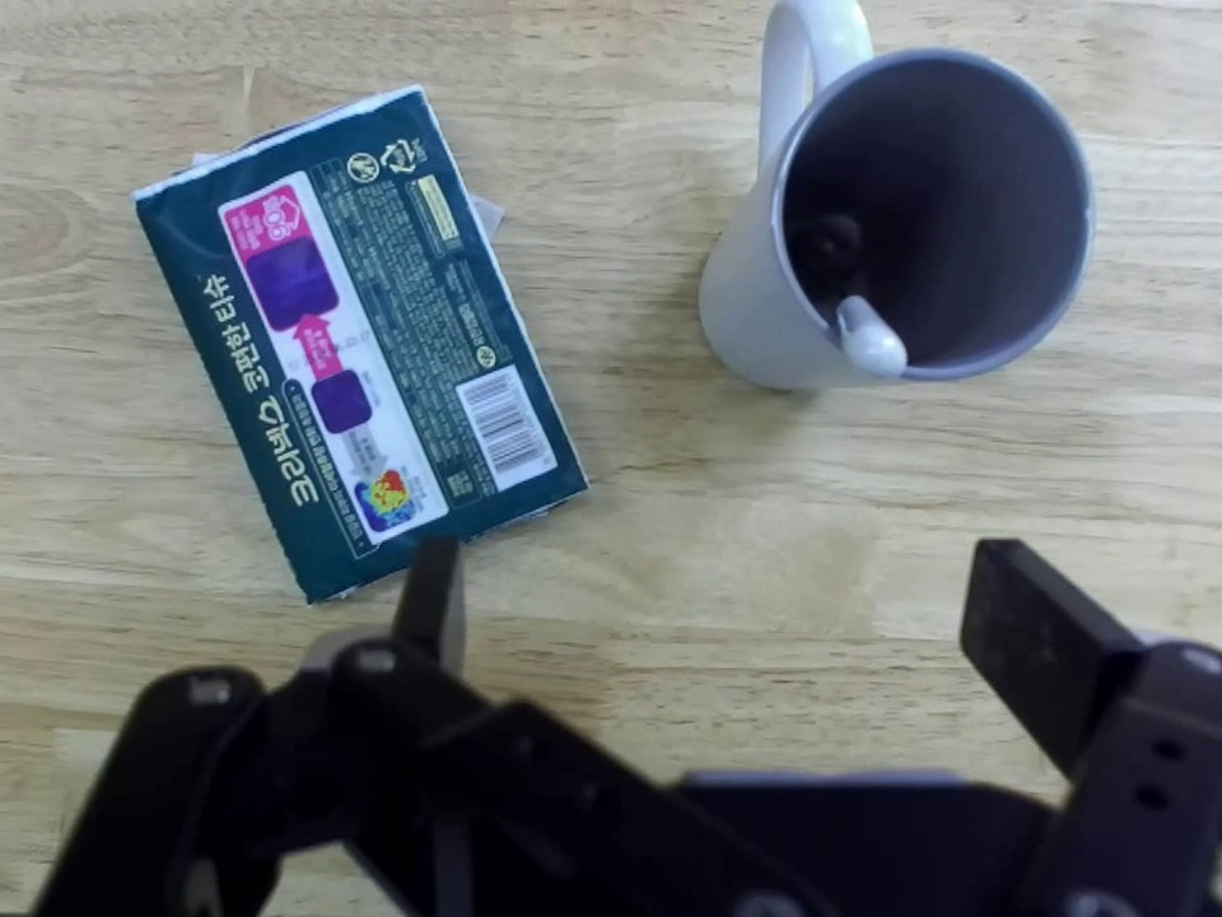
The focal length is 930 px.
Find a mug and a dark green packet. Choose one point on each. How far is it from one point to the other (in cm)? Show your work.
Mug: pixel (892, 269), depth ~ 33.8 cm
Dark green packet: pixel (316, 233), depth ~ 32.7 cm
Gap in the image plane ~ 20.6 cm
Depth gap = 33.8 - 32.7 = 1.1 cm
Total distance = sqrt(gap in the image plane**2 + depth gap**2) = sqrt(20.6**2 + 1.1**2) = 20.6 cm
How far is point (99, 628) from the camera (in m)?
0.356
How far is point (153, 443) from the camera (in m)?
0.357
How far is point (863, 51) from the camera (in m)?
0.263
